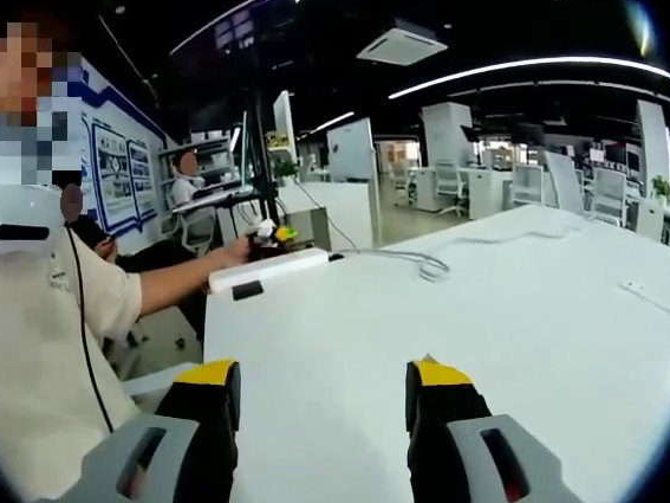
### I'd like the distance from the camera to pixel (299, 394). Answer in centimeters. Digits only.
18.4

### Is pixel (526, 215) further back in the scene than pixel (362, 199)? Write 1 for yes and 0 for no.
0

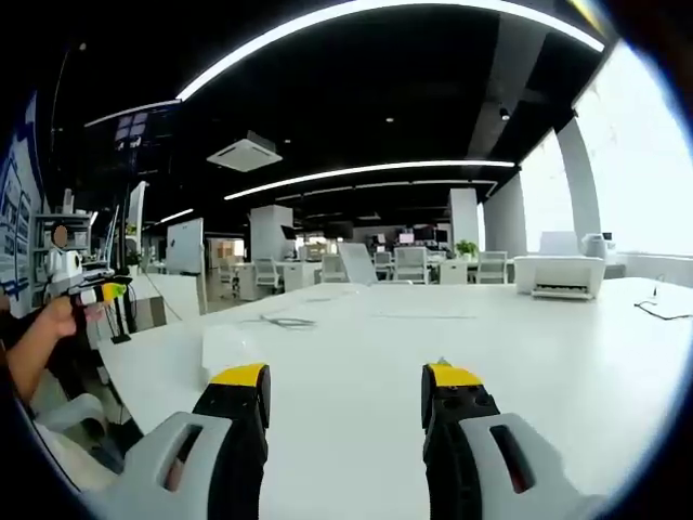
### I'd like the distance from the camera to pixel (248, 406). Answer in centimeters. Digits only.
6.8

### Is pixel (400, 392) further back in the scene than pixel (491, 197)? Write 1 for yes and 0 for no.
0

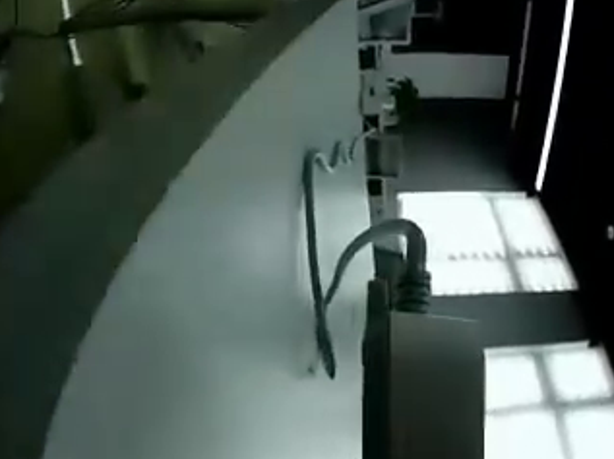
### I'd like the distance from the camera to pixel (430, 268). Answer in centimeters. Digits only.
384.6

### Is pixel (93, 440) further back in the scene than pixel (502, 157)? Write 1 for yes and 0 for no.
0

